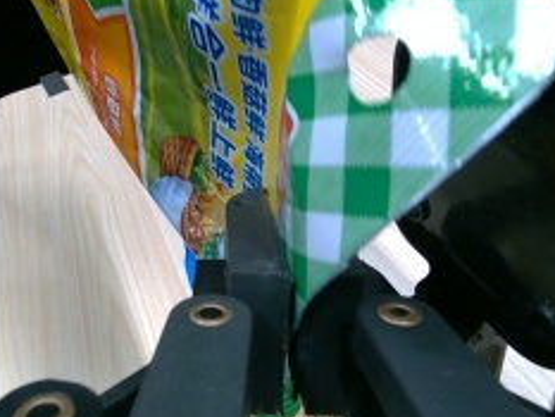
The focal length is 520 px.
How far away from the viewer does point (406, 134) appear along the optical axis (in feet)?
0.21

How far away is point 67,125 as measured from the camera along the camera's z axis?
0.42 m

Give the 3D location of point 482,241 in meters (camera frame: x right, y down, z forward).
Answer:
(0.053, 0.009, 0.140)

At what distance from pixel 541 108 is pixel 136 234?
10.03 inches

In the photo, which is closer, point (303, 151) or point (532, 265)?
point (303, 151)

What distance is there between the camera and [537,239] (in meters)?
0.12

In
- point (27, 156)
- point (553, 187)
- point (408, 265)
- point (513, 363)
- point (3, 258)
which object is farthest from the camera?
point (27, 156)

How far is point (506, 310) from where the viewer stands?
0.454ft

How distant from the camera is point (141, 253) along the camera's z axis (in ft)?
1.00

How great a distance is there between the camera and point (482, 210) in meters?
0.14

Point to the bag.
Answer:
(201,58)

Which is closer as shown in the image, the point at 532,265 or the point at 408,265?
the point at 532,265

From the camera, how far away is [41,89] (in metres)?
0.48

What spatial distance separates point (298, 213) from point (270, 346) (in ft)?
0.07

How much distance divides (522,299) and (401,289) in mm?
135

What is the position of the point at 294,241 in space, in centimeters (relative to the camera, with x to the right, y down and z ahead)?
(0.2, 0.5, 8.0)

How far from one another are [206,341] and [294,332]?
0.02 meters

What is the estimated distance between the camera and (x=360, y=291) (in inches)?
3.25
